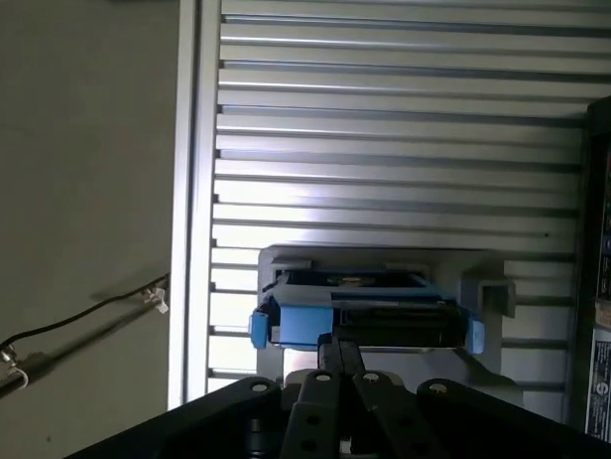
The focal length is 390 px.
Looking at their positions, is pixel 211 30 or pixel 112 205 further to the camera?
pixel 112 205

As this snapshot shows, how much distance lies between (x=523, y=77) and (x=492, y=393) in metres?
0.273

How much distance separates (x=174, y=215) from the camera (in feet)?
1.151

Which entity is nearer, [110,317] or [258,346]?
[258,346]

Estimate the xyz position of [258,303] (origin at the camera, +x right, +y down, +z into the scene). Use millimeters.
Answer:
(-41, 65, 345)

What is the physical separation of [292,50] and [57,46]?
1165 mm

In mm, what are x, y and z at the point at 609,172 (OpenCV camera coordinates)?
(249, -47, 317)

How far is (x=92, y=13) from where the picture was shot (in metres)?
1.166

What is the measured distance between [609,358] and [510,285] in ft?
0.367

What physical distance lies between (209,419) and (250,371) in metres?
0.265

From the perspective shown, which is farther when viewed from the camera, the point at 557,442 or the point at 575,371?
the point at 575,371

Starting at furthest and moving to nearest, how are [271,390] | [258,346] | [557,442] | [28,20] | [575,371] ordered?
[28,20], [575,371], [258,346], [271,390], [557,442]

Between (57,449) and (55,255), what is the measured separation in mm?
610

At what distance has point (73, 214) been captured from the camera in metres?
1.169

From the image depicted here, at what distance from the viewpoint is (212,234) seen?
35.2 cm

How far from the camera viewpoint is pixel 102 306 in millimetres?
1180

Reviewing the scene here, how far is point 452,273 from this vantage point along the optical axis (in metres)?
0.342

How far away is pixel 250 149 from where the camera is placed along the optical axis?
350 mm

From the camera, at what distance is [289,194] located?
349mm

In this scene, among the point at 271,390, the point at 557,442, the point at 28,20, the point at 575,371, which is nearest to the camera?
the point at 557,442

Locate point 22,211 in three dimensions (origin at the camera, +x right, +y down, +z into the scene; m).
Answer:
(-0.843, -0.055, 1.159)

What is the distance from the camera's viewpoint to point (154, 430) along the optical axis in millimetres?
93

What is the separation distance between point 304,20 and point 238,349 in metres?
0.298
